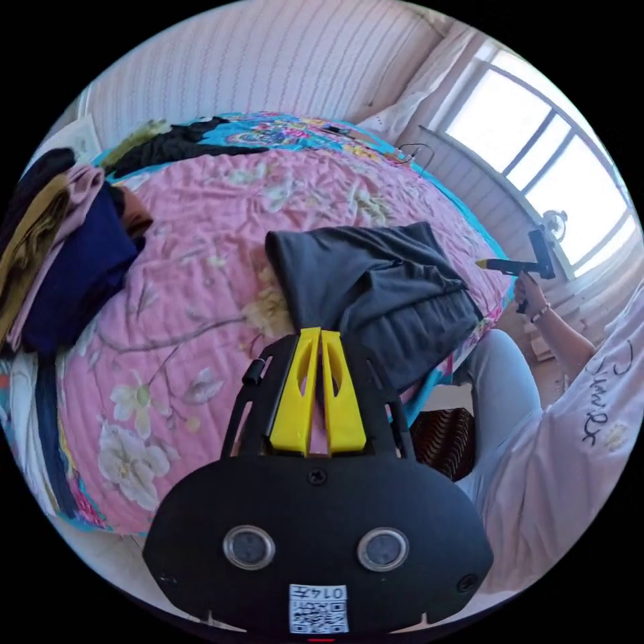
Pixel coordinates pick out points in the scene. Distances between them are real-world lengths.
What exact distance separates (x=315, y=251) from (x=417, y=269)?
29.4cm

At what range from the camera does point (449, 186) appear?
1.559m

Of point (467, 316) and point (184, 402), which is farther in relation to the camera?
point (467, 316)

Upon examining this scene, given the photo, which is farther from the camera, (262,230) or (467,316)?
(467,316)

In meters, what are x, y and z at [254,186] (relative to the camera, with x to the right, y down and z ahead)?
(-0.211, -0.424, 0.449)

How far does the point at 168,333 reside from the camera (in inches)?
9.68

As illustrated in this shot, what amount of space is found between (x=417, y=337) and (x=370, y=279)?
0.168 meters

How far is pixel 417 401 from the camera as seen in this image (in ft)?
1.200

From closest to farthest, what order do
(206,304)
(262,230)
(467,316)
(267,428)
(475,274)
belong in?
(267,428) → (206,304) → (262,230) → (467,316) → (475,274)

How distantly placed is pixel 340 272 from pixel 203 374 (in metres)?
0.320

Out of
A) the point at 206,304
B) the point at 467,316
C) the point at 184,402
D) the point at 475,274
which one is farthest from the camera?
the point at 475,274

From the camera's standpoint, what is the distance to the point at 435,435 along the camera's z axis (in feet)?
1.636

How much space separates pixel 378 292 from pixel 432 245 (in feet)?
1.094

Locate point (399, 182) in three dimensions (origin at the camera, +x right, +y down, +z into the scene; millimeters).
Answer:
(403, -785, 791)

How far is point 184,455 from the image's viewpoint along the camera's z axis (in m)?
0.193

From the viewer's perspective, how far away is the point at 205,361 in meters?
0.256

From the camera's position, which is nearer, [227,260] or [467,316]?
[227,260]

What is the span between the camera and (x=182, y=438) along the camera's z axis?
7.95 inches

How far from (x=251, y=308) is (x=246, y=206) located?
30.6 cm

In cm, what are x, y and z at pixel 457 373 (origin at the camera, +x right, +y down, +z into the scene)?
(56.2, 19.0, 67.3)

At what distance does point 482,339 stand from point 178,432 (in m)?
0.951

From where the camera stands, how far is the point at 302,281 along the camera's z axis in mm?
333

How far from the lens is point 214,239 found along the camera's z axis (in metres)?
0.340
